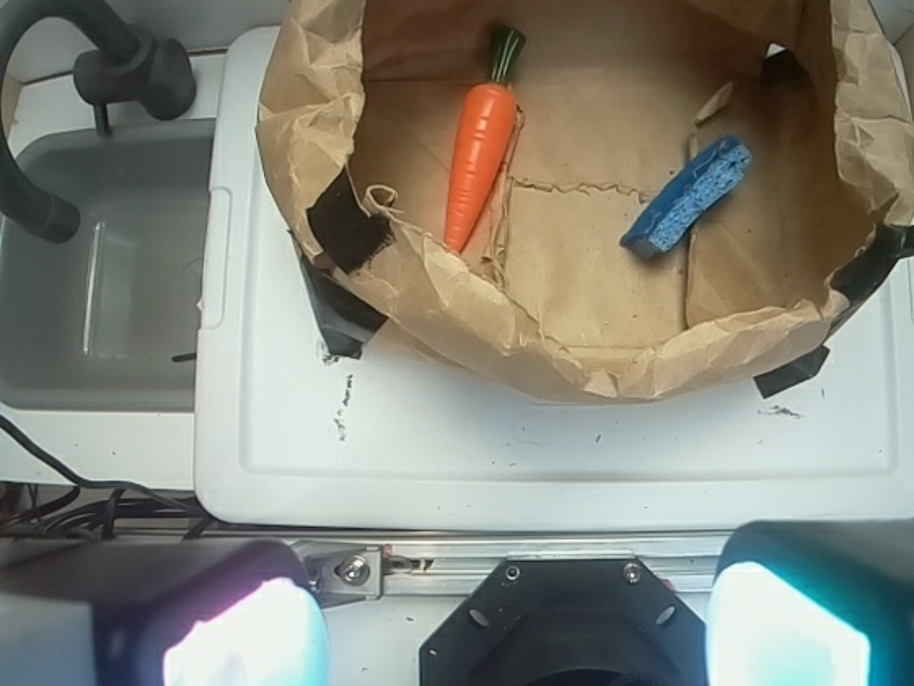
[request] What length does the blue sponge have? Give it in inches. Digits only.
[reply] 2.9
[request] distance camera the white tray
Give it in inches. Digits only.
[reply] 11.3
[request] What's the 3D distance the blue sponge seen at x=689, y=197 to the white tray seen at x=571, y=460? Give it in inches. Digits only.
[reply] 5.8
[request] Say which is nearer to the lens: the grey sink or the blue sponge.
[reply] blue sponge
